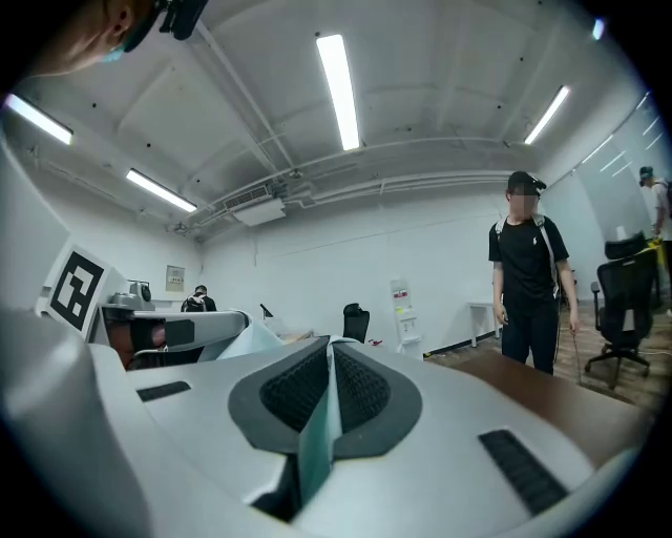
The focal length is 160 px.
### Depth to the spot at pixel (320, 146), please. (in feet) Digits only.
7.4

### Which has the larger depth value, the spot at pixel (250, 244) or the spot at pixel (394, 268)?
spot at pixel (250, 244)

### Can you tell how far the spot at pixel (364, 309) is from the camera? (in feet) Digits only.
7.9

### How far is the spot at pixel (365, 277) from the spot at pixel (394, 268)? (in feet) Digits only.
1.6

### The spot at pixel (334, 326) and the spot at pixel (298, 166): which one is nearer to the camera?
spot at pixel (298, 166)

